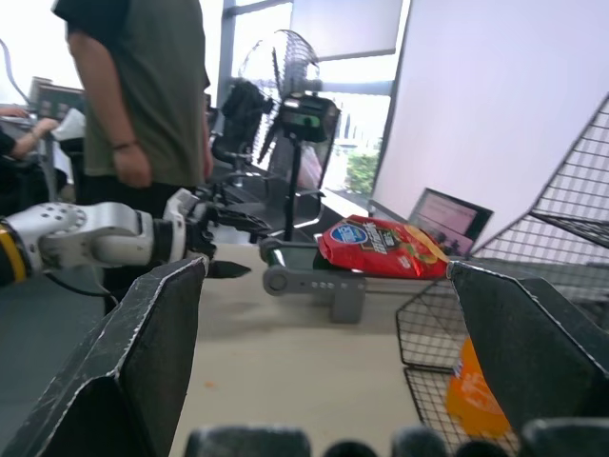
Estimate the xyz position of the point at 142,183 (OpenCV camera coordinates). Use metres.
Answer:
(-0.384, -0.110, 0.900)

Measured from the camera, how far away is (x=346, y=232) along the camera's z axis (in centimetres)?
53.6

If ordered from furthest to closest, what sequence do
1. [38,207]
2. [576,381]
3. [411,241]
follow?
[411,241], [38,207], [576,381]

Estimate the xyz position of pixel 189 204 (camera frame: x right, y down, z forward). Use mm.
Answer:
(-143, -32, 481)

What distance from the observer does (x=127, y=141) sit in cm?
89.0

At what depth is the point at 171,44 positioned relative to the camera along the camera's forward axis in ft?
2.988

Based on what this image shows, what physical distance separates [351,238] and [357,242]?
1.2 cm

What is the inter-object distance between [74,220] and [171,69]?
0.668m

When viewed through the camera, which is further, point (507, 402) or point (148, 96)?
point (148, 96)

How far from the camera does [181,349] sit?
7.9cm

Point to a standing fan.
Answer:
(285, 95)

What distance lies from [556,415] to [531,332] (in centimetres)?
1.4

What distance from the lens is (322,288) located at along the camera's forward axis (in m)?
0.489

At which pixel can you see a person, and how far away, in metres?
(142,105), 0.901 metres

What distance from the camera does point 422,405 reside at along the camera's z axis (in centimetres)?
38.5

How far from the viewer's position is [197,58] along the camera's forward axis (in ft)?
3.106

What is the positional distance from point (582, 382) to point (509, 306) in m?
0.020

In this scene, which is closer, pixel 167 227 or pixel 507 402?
pixel 507 402

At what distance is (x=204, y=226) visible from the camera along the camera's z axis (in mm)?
480
